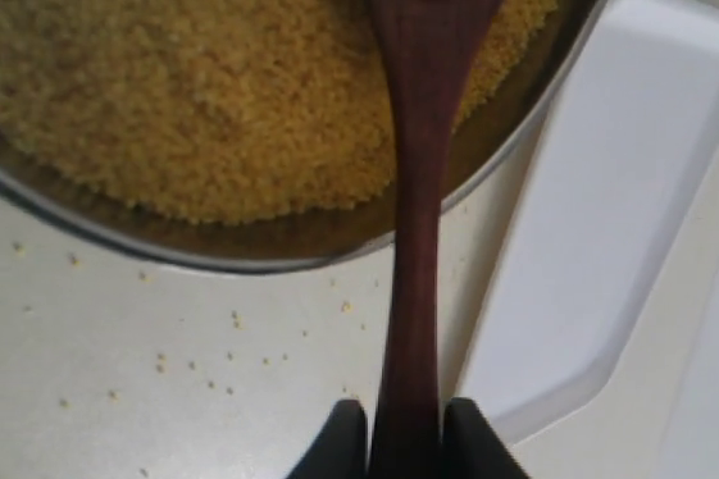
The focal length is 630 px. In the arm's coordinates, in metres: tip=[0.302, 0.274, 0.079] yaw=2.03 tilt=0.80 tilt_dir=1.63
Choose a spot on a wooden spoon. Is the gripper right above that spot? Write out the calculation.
Wooden spoon: at (428, 36)
Spot straight below the gripper: (178, 249)
Error right in the picture ≈ 0.024 m
Error up in the picture ≈ 0.066 m
Picture right, in the arm's axes = (cos(yaw), sin(yaw)) = (cos(2.03), sin(2.03)) = (-0.443, 0.896)
Picture up, in the arm's axes = (-sin(yaw), cos(yaw)) = (-0.896, -0.443)
Move = error right × picture right + error up × picture up = 0.024 × (-0.443, 0.896) + 0.066 × (-0.896, -0.443) = (-0.070, -0.008) m
Target = tip + move = (0.302, 0.274) + (-0.070, -0.008) = (0.232, 0.266) m
Distance to move = √((-0.070)² + (-0.008)²) = 0.070 m
Lined up (within 0.02 m)? 0.070 ≥ 0.02, so no
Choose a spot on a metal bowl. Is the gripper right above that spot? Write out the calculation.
Metal bowl: at (312, 240)
Spot straight below the gripper: (178, 249)
Error right in the picture ≈ 0.002 m
Error up in the picture ≈ 0.033 m
Picture right, in the arm's axes = (cos(yaw), sin(yaw)) = (cos(2.03), sin(2.03)) = (-0.443, 0.896)
Picture up, in the arm's axes = (-sin(yaw), cos(yaw)) = (-0.896, -0.443)
Move = error right × picture right + error up × picture up = 0.002 × (-0.443, 0.896) + 0.033 × (-0.896, -0.443) = (-0.030, -0.013) m
Target = tip + move = (0.302, 0.274) + (-0.030, -0.013) = (0.272, 0.261) m
Distance to move = √((-0.030)² + (-0.013)²) = 0.033 m
Lined up (within 0.02 m)? 0.033 ≥ 0.02, so no
